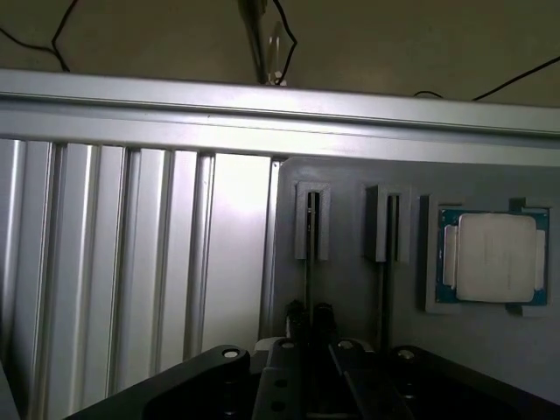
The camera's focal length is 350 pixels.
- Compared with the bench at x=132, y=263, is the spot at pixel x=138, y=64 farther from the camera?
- yep
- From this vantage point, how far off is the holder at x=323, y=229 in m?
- 0.16 m
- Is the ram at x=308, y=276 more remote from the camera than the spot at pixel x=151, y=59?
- nope
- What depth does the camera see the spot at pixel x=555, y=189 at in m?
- 0.18 m
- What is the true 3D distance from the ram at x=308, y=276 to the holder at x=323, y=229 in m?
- 0.03 m
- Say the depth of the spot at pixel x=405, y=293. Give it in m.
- 0.18 m
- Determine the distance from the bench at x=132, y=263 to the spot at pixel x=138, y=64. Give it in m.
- 1.03 m
